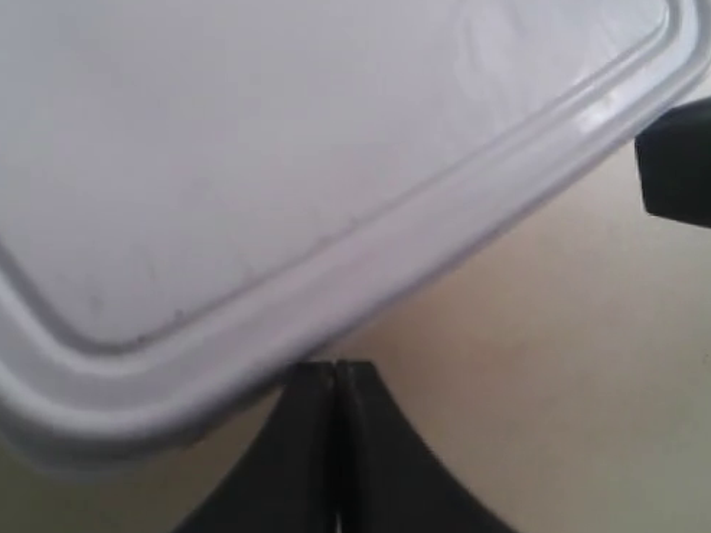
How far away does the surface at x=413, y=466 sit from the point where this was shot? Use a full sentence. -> The surface at x=413, y=466 is at a depth of 8.5cm.
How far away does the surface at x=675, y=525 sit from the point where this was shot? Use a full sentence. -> The surface at x=675, y=525 is at a depth of 21.9cm.
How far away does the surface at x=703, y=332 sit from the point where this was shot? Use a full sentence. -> The surface at x=703, y=332 is at a depth of 23.6cm.
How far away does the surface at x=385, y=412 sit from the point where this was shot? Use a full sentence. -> The surface at x=385, y=412 is at a depth of 9.8cm.
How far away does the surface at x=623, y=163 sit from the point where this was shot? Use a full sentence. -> The surface at x=623, y=163 is at a depth of 23.5cm.
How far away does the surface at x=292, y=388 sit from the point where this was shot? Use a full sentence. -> The surface at x=292, y=388 is at a depth of 10.5cm.
